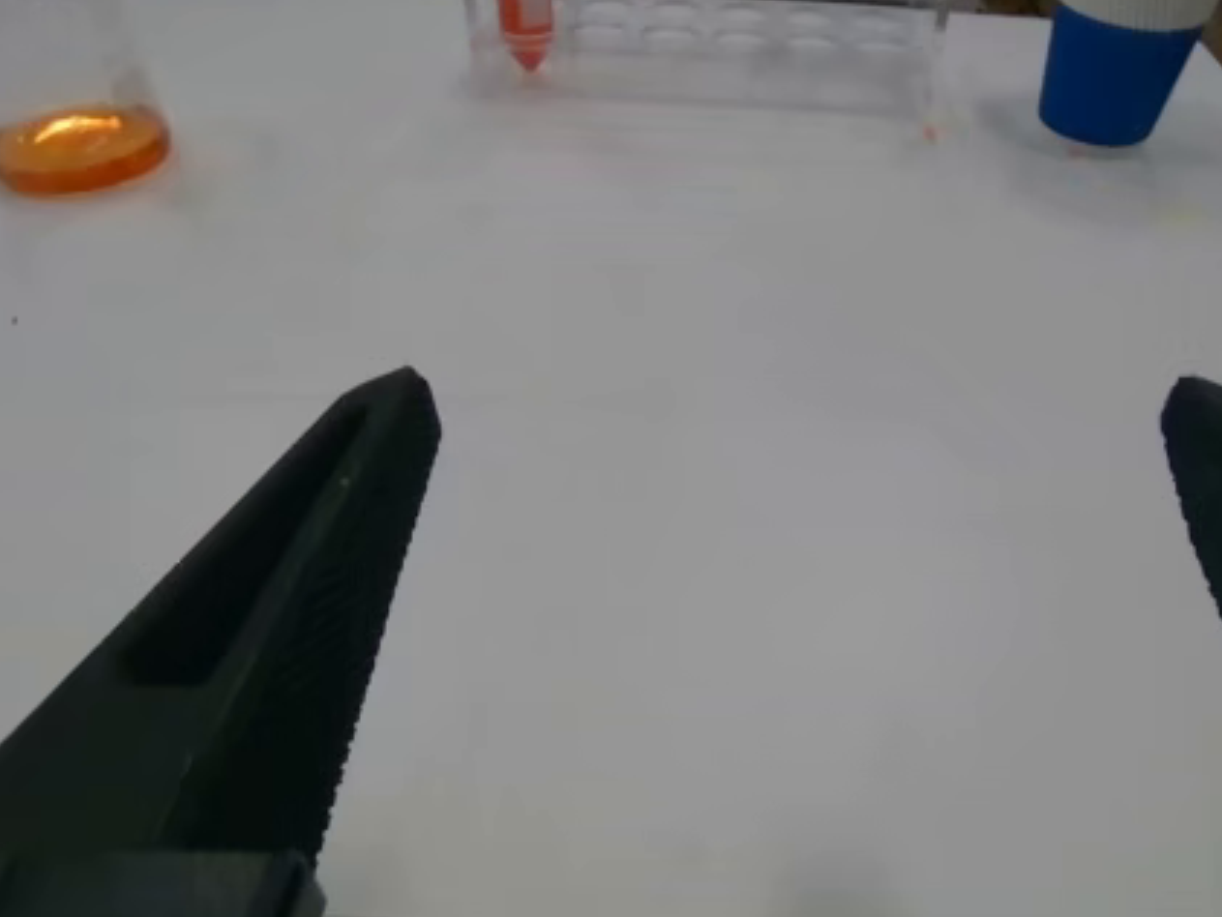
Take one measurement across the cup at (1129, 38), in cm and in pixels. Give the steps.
Actual span ≈ 6.4 cm
Endpoints: (1054, 27), (1191, 47)
Apparent span = √((1191 − 1054)² + (47 − 27)²) = 138 px
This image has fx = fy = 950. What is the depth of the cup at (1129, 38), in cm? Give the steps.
Distance = focal length × actual span / apparent span = 950 × 6.4 / 138 = 44.1 cm
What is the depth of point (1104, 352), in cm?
36.8
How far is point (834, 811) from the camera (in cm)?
23.3
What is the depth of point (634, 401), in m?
0.33
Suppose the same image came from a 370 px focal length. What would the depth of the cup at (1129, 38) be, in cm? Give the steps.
Distance = focal length × actual span / apparent span = 370 × 6.4 / 138 = 17.2 cm
